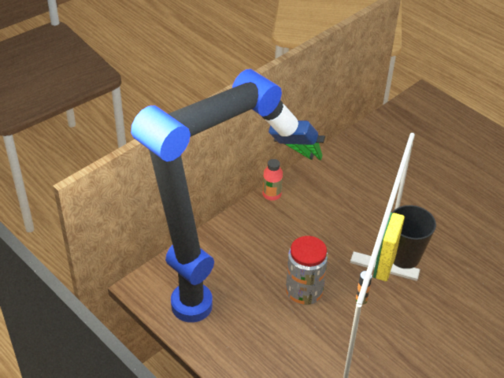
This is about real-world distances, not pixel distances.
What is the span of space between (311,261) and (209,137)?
0.484 m

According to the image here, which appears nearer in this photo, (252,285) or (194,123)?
(194,123)

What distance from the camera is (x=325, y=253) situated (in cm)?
185.9

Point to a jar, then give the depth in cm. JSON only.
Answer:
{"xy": [306, 270], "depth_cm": 185.2}

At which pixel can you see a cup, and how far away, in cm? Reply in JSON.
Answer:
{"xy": [413, 228], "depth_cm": 173.5}

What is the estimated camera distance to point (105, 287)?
2190mm

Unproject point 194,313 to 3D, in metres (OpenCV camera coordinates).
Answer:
(-0.126, 0.270, 1.881)

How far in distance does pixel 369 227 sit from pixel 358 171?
0.196m

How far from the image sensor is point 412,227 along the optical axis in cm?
173.4

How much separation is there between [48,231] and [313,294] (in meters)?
1.279

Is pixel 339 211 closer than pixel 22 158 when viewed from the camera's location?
Yes

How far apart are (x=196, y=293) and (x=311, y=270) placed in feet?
0.829

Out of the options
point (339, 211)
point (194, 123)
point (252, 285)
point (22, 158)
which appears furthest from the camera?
point (22, 158)

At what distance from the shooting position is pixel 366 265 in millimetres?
2021

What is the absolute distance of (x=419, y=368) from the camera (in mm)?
1836

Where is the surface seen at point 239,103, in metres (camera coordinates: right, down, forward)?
(-0.025, -0.165, 1.669)

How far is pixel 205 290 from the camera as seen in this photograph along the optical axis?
192.5 cm

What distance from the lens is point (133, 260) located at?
221.3 centimetres

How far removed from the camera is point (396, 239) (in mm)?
1566
